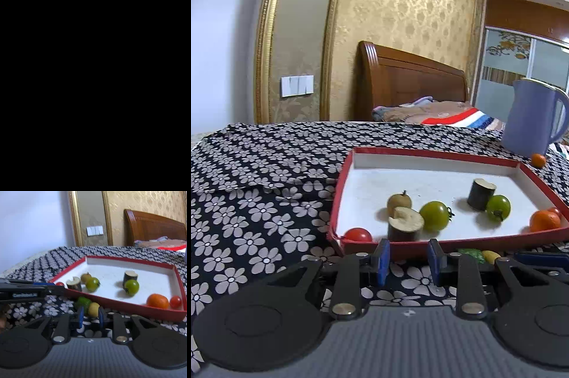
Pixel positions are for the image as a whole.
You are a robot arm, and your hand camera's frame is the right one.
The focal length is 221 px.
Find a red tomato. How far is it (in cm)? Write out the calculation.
Position in the image: (358, 235)
Opposite edges: (343, 234), (371, 235)
Size in pixels = sqrt((371 - 343)**2 + (235 - 234)**2) = 28 px
Actual size ~ 2.6 cm
Depth = focal length * actual size / size in pixels = 221 * 2.6 / 28 = 20.5 cm
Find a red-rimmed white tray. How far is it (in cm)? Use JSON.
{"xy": [487, 161], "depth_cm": 38.6}
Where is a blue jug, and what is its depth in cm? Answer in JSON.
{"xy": [533, 119], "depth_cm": 54.5}
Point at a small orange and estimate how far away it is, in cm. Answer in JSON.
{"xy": [538, 160], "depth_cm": 51.0}
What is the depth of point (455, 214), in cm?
28.3
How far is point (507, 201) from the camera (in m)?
0.269
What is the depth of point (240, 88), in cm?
66.5
